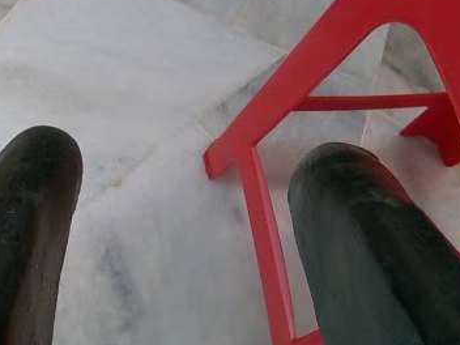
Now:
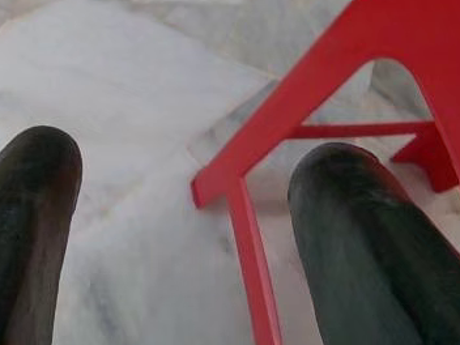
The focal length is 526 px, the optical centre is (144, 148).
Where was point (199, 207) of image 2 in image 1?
[211, 178]
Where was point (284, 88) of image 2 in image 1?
[295, 57]
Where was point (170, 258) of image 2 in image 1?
[183, 227]
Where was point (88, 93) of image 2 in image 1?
[102, 67]
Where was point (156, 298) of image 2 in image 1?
[169, 265]
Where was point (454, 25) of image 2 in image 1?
out of view
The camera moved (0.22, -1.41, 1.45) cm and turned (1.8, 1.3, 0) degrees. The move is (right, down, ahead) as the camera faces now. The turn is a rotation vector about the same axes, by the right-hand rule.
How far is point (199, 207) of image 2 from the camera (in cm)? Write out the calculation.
Same point in image 1: (211, 178)
Lens distortion: small
Corrected for the turn = (211, 178) rotated by (-1.8, -1.3, 0) degrees = (199, 195)
Parallax in y = 195 - 207 = -12 px
Pixels from centre = 195 - 148 = 47 px
Depth = (focal length * move down - pixels from centre * move ahead) / parallax = (526 * (-1.41) - 47 * 1.45) / (-12) = (-741.66 - 68.15) / (-12) = -809.81 / (-12) = 67.5 cm
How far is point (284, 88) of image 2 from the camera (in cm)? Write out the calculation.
Same point in image 1: (295, 57)
Lens distortion: small
Corrected for the turn = (295, 57) rotated by (-1.8, -1.3, 0) degrees = (281, 74)
Parallax in y = 74 - 88 = -14 px
Pixels from centre = 74 - 148 = -74 px
Depth = (focal length * move down - pixels from centre * move ahead) / parallax = (526 * (-1.41) - (-74) * 1.45) / (-14) = (-741.66 - (-107.3)) / (-14) = -634.36 / (-14) = 45.3 cm
